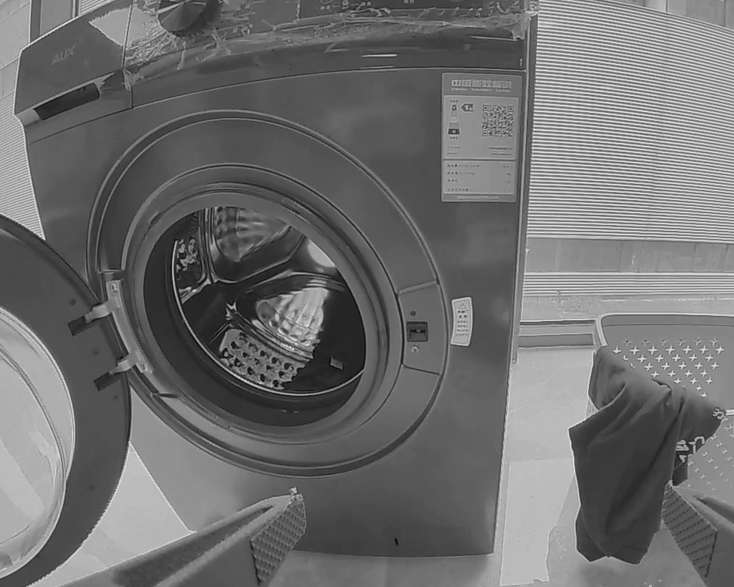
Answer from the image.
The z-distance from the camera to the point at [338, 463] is 19.7in.
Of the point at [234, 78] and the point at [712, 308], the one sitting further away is the point at [712, 308].
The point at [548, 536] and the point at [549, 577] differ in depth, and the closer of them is the point at [549, 577].
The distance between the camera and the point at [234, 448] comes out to 21.0in.
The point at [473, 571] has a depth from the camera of 21.0in.
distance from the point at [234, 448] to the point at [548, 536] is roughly 21.8in
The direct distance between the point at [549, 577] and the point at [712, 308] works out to 48.3in.
